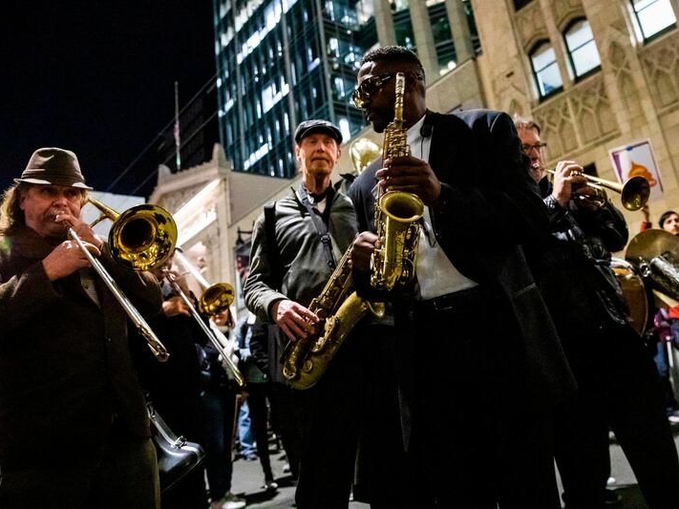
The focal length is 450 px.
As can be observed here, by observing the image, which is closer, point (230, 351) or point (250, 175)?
point (230, 351)

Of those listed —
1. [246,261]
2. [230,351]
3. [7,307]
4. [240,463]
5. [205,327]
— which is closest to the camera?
[7,307]

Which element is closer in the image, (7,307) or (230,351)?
(7,307)

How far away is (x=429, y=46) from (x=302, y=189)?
800 inches

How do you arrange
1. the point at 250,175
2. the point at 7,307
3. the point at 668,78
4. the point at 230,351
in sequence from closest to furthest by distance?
the point at 7,307, the point at 230,351, the point at 668,78, the point at 250,175

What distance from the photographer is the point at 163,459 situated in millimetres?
2478

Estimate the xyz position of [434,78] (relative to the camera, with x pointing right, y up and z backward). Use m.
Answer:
(4.10, 7.64, -19.61)

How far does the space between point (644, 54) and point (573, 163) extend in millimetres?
10774

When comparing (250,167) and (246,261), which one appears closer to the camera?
(246,261)

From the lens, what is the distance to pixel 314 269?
2.96m

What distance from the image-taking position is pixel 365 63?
2175 mm

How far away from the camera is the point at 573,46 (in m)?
12.6

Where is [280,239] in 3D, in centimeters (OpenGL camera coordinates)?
(-42, 11, -315)

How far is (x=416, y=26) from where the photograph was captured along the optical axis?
829 inches

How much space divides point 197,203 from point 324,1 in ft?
66.9

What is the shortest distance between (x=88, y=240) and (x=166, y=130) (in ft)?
227

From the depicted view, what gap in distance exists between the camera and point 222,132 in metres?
51.4

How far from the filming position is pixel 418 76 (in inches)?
84.3

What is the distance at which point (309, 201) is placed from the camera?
3.25 m

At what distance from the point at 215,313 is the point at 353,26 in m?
36.3

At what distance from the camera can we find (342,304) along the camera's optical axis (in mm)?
2797

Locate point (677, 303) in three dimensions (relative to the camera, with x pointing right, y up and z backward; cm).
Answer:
(338, -49, -459)

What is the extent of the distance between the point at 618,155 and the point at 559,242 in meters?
6.72
